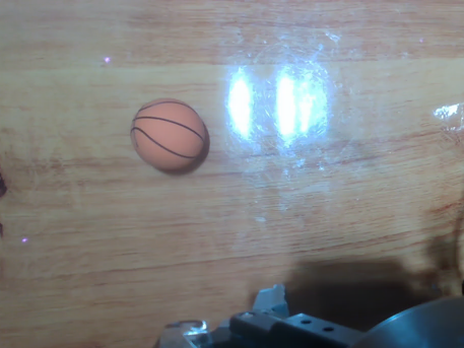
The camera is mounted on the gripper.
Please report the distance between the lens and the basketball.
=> ~371 mm.
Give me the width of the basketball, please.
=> ~58 mm.
